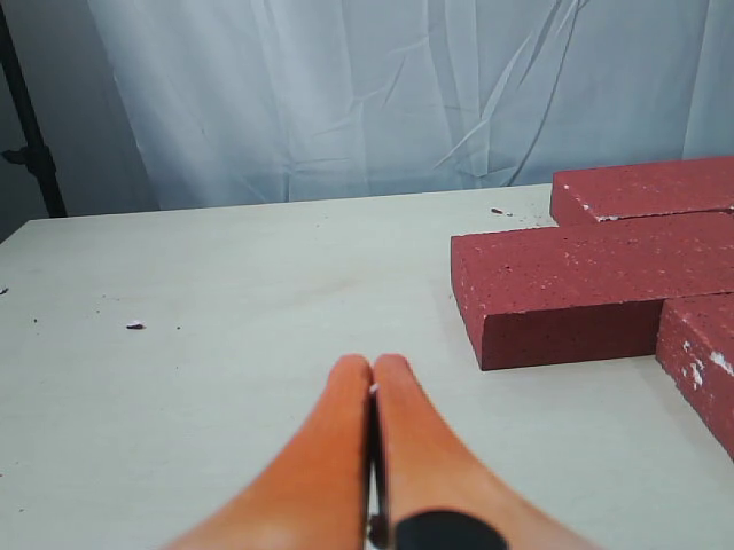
> Pick the nearer of the point at (254, 348) and the point at (153, 444).
[A] the point at (153, 444)
[B] the point at (254, 348)
A
> is the point at (162, 416) nearer to camera compared to the point at (641, 512)
[A] No
[B] Yes
A
> Along the optical axis, what's the offset from the point at (92, 322) to the point at (85, 262)?
[A] 98 millimeters
[B] 401 millimeters
[C] 198 millimeters
A
> If I'm looking through this camera, how far away is the point at (247, 319)?
[A] 1217 millimeters
[B] 303 millimeters
[C] 482 millimeters
[D] 766 millimeters
C
> How much is the distance from the point at (254, 348) to the point at (92, 322)?
[A] 83 millimeters
[B] 44 millimeters
[C] 23 millimeters
[D] 158 millimeters
D
> Distance between the point at (85, 262) and the point at (641, 512) please
[A] 540 millimeters
[B] 854 millimeters
A
> Distance between the point at (247, 319) and the point at (162, 416) please
[A] 115 millimeters
[B] 34 millimeters
[C] 63 millimeters
[D] 210 millimeters
A
